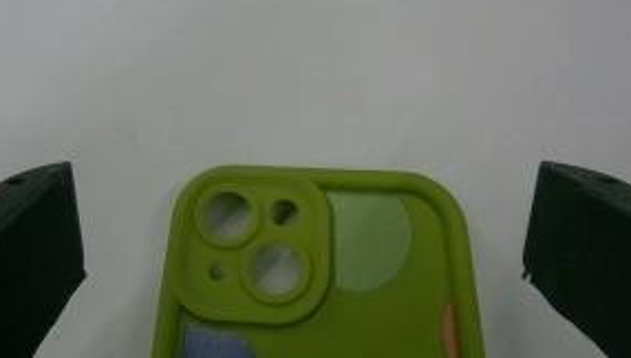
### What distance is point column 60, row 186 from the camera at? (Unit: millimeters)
79 mm

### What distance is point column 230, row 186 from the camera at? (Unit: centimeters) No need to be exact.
13 cm

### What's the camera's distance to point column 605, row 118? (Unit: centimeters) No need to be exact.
16 cm

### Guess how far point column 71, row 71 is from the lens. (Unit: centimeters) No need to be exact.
16 cm

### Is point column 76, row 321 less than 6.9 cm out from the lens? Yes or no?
no

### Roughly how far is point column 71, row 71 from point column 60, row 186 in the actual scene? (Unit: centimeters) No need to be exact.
9 cm

